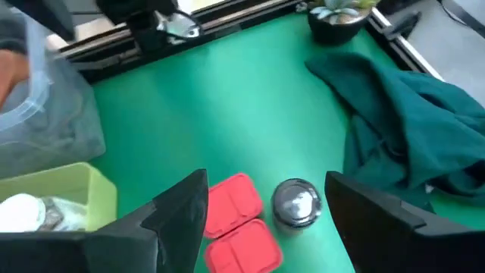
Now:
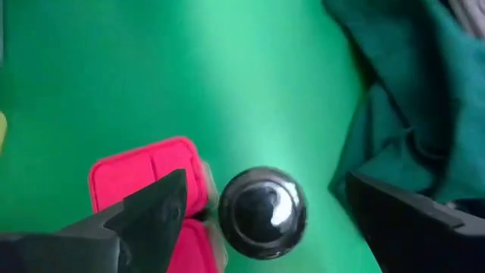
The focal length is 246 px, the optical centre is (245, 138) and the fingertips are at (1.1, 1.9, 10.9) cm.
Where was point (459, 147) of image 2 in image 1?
[411, 145]
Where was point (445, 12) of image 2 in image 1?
[380, 63]
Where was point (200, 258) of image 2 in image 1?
[267, 240]
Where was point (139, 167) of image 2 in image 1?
[220, 197]
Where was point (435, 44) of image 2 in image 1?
[380, 84]
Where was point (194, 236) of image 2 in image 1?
[260, 228]
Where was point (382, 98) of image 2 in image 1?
[361, 122]
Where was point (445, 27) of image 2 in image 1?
[382, 73]
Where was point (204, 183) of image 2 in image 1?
[258, 197]
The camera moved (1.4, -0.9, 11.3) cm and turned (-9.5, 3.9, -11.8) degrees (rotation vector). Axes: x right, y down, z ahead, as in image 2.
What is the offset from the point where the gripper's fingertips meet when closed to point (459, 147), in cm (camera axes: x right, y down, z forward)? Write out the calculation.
In image 1: (411, 145)
Lens distortion: small
Without the rotation = (411, 145) rotated by (9.5, -3.9, 11.8) degrees = (387, 136)
Disparity in x = 387 - 459 = -72 px
Pixels from centre = 387 - 245 = 142 px
Depth = (focal length * move right - pixels from centre * move ahead) / disparity = (246 * 1.4 - 142 * 11.3) / (-72) = (344.4 - 1604.6) / (-72) = -1260.2 / (-72) = 17.5 cm
Right of the camera ~ 15.4 cm
Down from the camera ~ 0.7 cm
Offset = (right, down, depth) - fingertips = (15.4, 0.7, 17.5) - (1.1, 1.9, 10.9) = (14.3, -1.2, 6.6) cm
Would the fingertips close on that exact spot? no
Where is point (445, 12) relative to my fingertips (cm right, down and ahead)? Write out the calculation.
In image 1: (380, 63)
Lens distortion: small
Without the rotation = (380, 63) rotated by (9.5, -3.9, 11.8) degrees = (383, 49)
Disparity in x = 383 - 445 = -62 px
Pixels from centre = 383 - 245 = 138 px
Depth = (focal length * move right - pixels from centre * move ahead) / disparity = (246 * 1.4 - 138 * 11.3) / (-62) = (344.4 - 1559.4) / (-62) = -1215 / (-62) = 19.6 cm
Right of the camera ~ 16.1 cm
Down from the camera ~ -10.1 cm
Offset = (right, down, depth) - fingertips = (16.1, -10.1, 19.6) - (1.1, 1.9, 10.9) = (15.0, -12.0, 8.7) cm
Would the fingertips close on that exact spot? no
